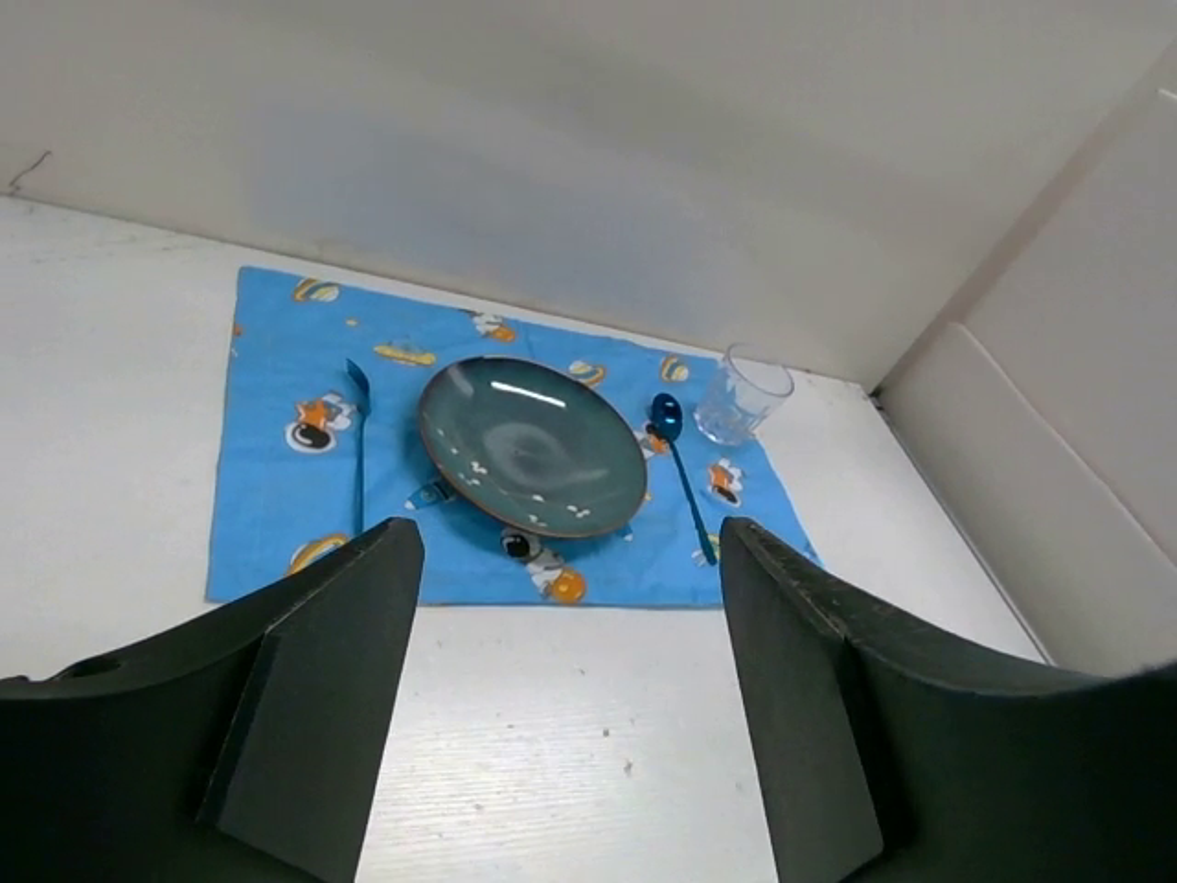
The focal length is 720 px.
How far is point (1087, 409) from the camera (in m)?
0.84
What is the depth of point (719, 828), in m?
0.49
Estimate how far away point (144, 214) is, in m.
0.64
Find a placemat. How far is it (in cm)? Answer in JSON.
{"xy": [287, 440], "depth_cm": 55.3}
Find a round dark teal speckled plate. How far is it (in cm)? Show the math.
Pixel: (521, 436)
Endpoints: (423, 393), (640, 501)
Apparent size = sqrt((640 - 423)^2 + (501 - 393)^2) = 242 px
True size: about 21.2 cm
Distance = focal length * true size / apparent size = 720 * 21.2 / 242 = 63.1 cm
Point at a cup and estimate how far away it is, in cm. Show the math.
Pixel: (749, 387)
Endpoints: (710, 380), (767, 415)
Apparent size = sqrt((767 - 710)^2 + (415 - 380)^2) = 67 px
True size: about 7.2 cm
Distance = focal length * true size / apparent size = 720 * 7.2 / 67 = 77.4 cm
